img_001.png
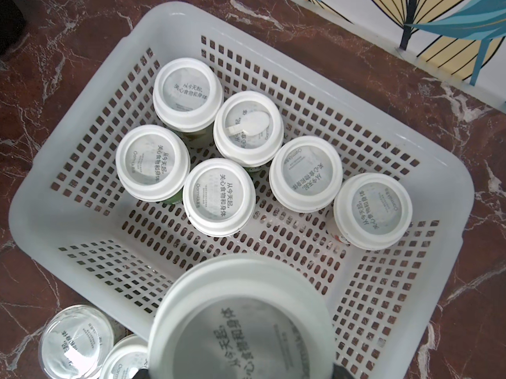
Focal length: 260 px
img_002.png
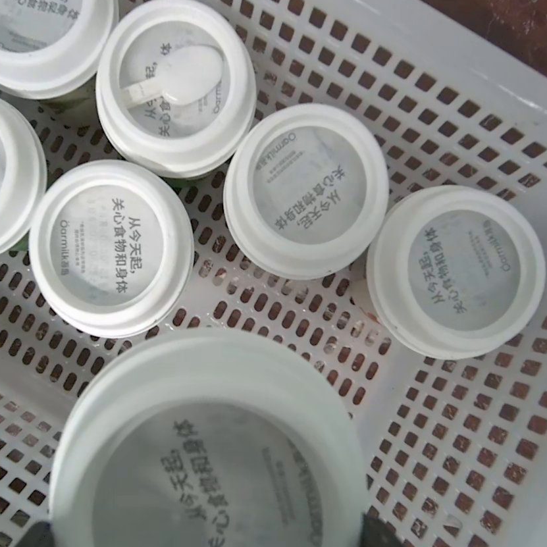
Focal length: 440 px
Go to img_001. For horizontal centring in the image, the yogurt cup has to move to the left.
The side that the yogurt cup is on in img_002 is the left.
